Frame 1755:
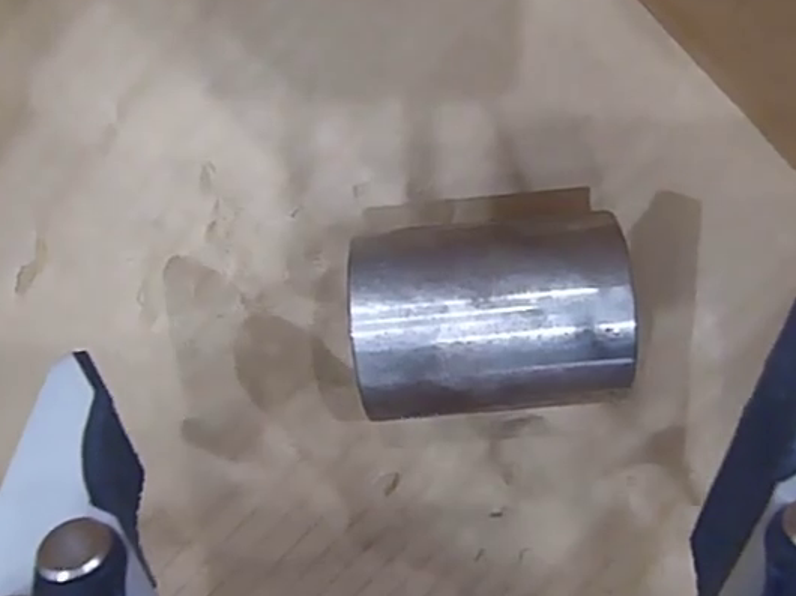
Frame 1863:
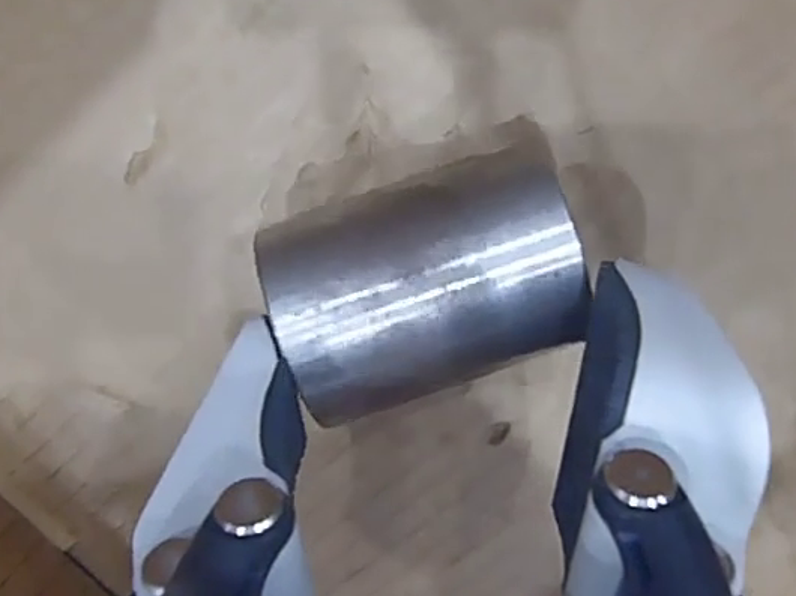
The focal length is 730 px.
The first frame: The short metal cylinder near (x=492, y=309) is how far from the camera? About 13.0 cm.
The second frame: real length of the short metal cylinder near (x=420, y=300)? About 4.9 cm.
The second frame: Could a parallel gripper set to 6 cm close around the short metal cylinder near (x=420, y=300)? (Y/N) Y.
